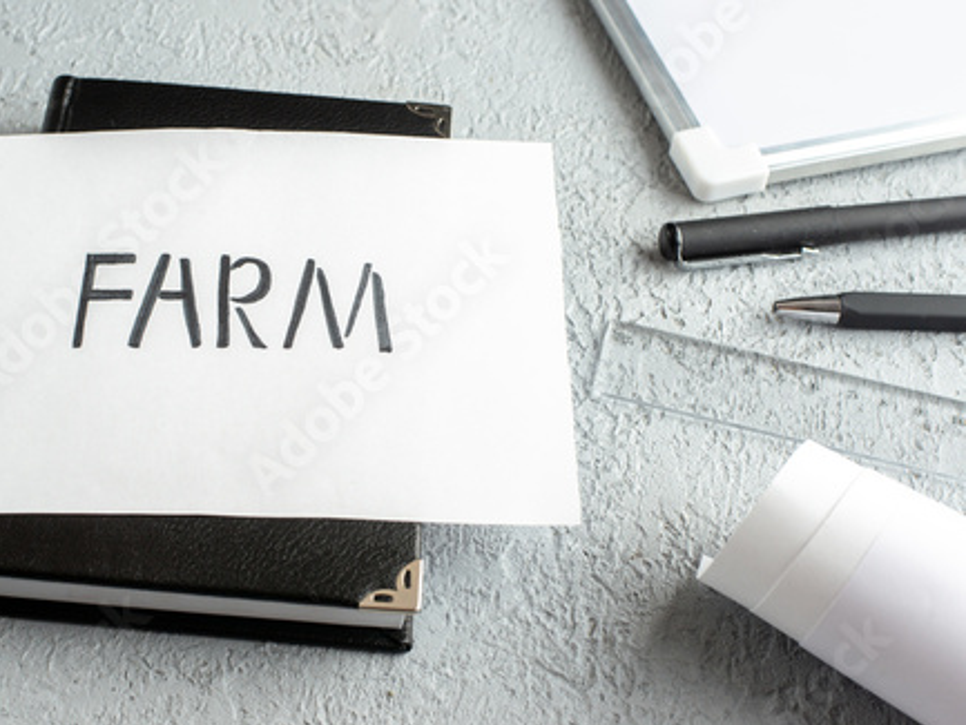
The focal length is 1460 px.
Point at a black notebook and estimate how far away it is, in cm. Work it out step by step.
Location: (197, 549)
Endpoints: (179, 630), (237, 90)
Size in the image = sqrt((237 - 179)^2 + (630 - 90)^2) = 543 px
Physical size ≈ 15.9 cm
Depth = focal length * physical size / size in the image = 1460 * 15.9 / 543 = 42.8 cm
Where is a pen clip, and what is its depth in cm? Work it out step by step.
Location: (746, 257)
Endpoints: (677, 266), (817, 250)
Size in the image = sqrt((817 - 677)^2 + (266 - 250)^2) = 141 px
Physical size ≈ 4.8 cm
Depth = focal length * physical size / size in the image = 1460 * 4.8 / 141 = 49.7 cm
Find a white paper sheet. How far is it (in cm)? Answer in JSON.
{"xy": [244, 404], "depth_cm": 44.6}
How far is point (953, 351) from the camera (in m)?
0.48
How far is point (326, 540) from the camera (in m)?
0.43
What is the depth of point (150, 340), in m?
0.45
